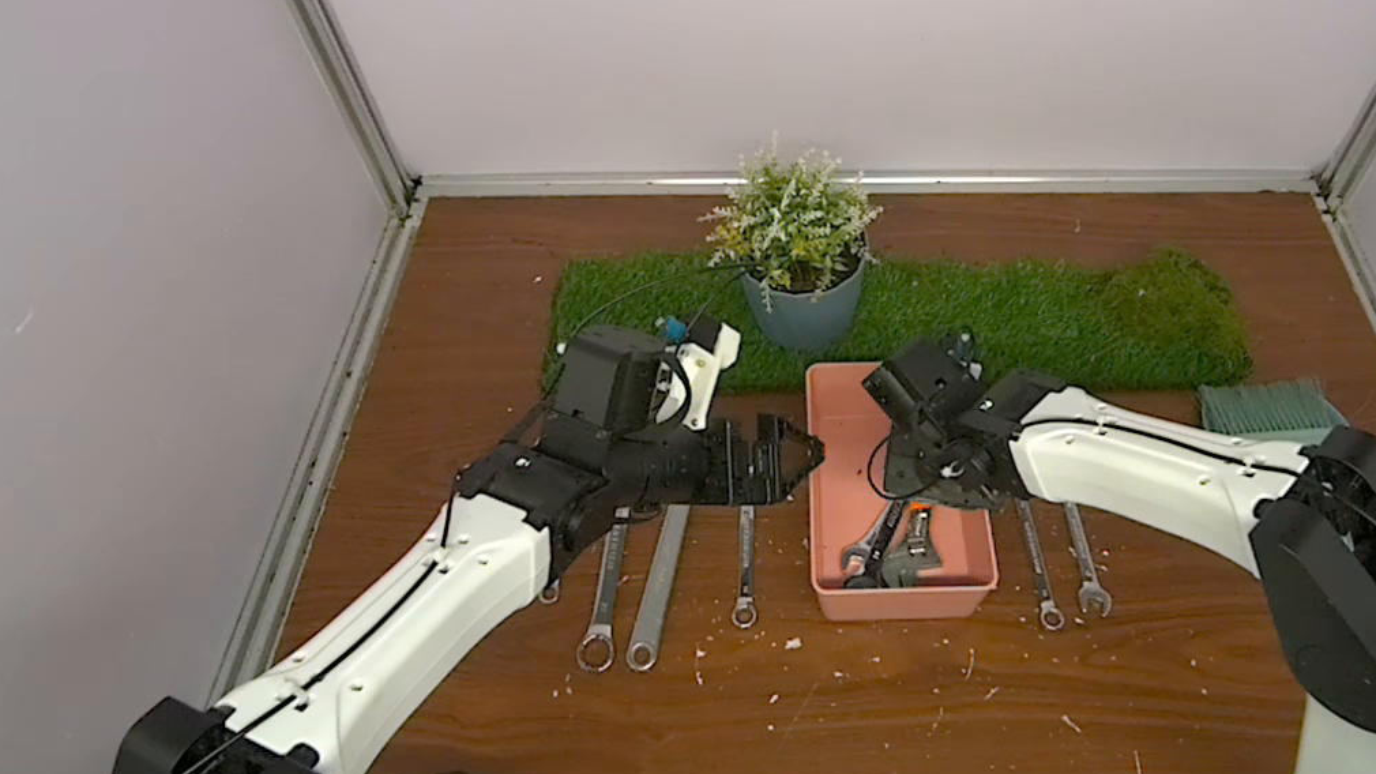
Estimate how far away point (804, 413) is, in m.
0.925
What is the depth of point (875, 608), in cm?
89.2
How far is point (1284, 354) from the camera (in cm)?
107.3
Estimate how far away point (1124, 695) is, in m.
0.845
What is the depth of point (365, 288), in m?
1.208
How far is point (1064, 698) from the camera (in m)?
0.843
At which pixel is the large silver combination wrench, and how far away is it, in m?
(643, 652), 0.865 m
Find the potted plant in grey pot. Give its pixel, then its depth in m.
(796, 224), 0.949 m
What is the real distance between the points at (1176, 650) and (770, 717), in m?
0.360
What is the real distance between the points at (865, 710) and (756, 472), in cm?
26.8
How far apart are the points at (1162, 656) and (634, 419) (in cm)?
52.6
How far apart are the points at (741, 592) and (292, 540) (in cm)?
46.1
